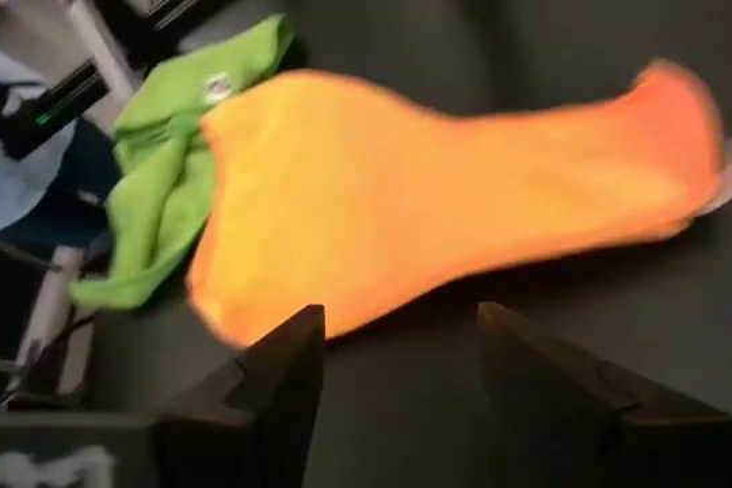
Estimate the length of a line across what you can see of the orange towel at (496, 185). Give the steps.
Real size: about 23.9 cm
Endpoints: (212, 214), (720, 163)
Size in pixels = sqrt((720 - 212)^2 + (214 - 163)^2) = 511 px
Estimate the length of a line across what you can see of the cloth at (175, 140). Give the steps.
Real size: about 22.7 cm
Endpoints: (97, 305), (223, 42)
Size in pixels = sqrt((223 - 97)^2 + (305 - 42)^2) = 292 px
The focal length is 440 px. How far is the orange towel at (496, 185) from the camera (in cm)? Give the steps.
Depth = focal length * real size / size in pixels = 440 * 23.9 / 511 = 20.6 cm
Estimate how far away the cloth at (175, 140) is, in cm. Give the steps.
Depth = focal length * real size / size in pixels = 440 * 22.7 / 292 = 34.2 cm
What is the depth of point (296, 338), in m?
0.082
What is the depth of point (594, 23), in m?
0.217
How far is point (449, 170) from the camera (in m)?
0.197
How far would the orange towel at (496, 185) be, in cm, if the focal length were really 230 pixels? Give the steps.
Depth = focal length * real size / size in pixels = 230 * 23.9 / 511 = 10.8 cm
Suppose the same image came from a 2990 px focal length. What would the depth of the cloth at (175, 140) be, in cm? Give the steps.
Depth = focal length * real size / size in pixels = 2990 * 22.7 / 292 = 232.4 cm
